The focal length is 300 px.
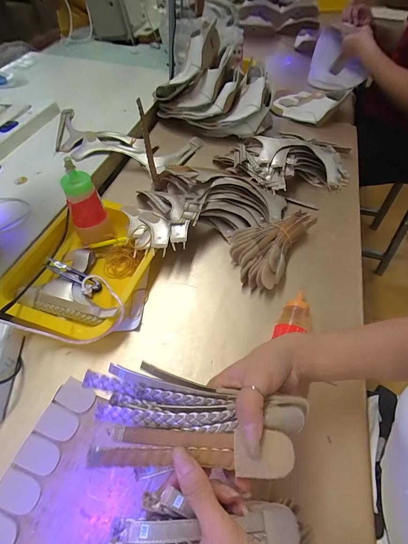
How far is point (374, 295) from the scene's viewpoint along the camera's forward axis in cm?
136.6

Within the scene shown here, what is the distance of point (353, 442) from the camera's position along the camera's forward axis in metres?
0.366

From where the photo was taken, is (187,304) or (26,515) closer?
(26,515)

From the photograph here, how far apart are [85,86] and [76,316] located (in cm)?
80.9

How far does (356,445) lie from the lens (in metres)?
0.365

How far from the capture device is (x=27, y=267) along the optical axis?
0.477 meters

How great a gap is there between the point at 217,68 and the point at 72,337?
0.659 metres

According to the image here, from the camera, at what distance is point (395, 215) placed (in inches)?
59.94

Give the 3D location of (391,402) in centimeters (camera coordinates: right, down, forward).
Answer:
(27.0, 18.9, 43.1)

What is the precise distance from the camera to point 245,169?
609 mm

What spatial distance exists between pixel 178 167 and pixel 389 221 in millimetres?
1376

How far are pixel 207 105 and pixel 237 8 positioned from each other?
1.151 meters

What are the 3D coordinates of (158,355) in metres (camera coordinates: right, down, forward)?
(-0.065, 0.118, 0.423)

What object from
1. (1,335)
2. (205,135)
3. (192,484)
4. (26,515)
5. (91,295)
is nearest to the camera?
(192,484)

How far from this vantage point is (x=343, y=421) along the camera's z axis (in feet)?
1.226

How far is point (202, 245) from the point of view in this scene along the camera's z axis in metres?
0.549

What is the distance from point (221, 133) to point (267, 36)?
1.123m

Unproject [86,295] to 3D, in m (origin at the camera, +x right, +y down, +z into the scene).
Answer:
(-0.185, 0.037, 0.470)

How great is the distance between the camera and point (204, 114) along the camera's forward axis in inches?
28.91

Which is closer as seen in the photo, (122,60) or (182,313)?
(182,313)

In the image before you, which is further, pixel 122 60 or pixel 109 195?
pixel 122 60

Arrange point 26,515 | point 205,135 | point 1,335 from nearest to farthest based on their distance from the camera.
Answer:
point 26,515 → point 1,335 → point 205,135

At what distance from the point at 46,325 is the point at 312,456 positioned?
0.382 m
